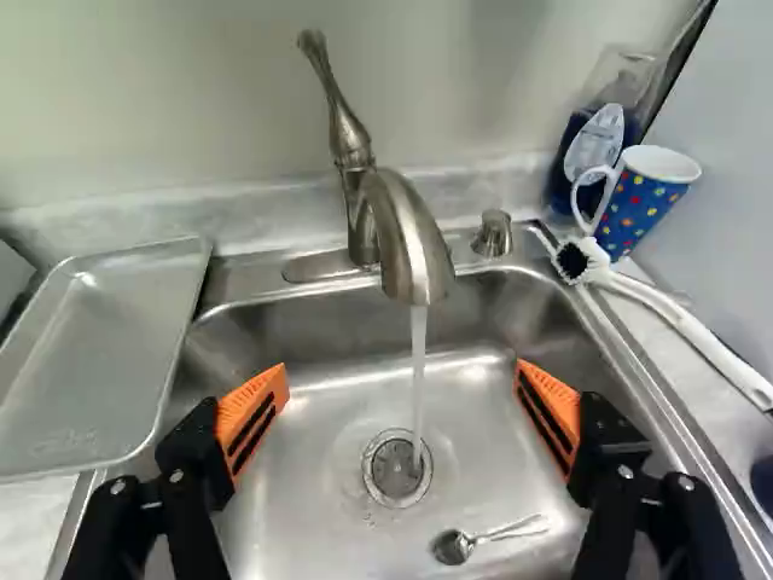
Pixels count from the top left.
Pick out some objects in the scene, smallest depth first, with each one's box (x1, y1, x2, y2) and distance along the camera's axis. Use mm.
1. metal faucet: [297, 29, 454, 304]; 192 mm
2. blue polka dot mug: [570, 145, 702, 261]; 335 mm
3. blue dish soap bottle: [547, 53, 652, 216]; 378 mm
4. white dish brush: [548, 237, 773, 412]; 381 mm
5. metal spoon: [431, 514, 550, 566]; 401 mm
6. stainless steel sink: [162, 225, 759, 580]; 431 mm
7. metal sink drain strainer: [362, 428, 432, 509]; 457 mm

